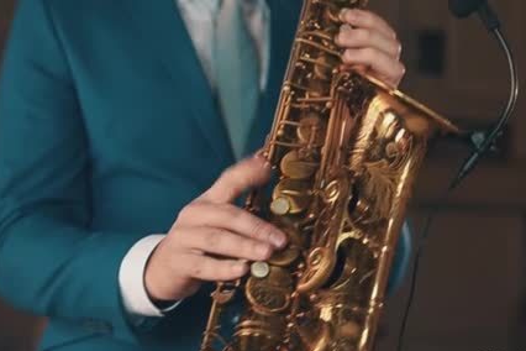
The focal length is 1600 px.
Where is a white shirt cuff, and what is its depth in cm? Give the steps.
Location: (137, 279)
Endpoints: (140, 240), (140, 315)
Size in pixels = 315 - 240 = 75 px
Actual size ≈ 7.5 cm
Distance = focal length × actual size / size in pixels = 1600 × 7.5 / 75 = 160.0 cm
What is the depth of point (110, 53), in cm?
167.0
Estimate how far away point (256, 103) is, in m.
1.728
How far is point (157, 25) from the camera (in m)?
1.679
